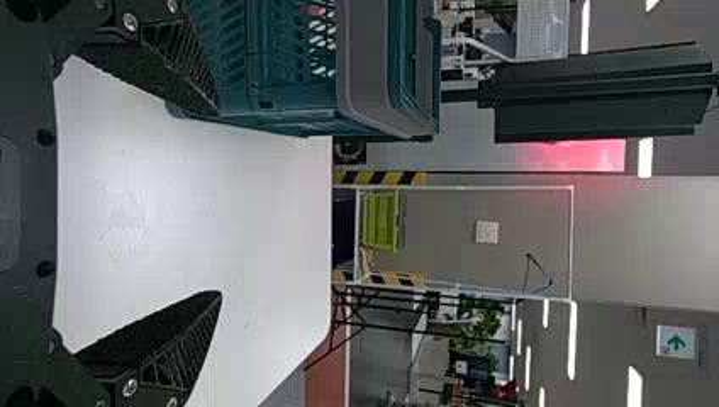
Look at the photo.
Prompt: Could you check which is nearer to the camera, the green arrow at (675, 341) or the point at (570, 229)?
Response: point at (570, 229)

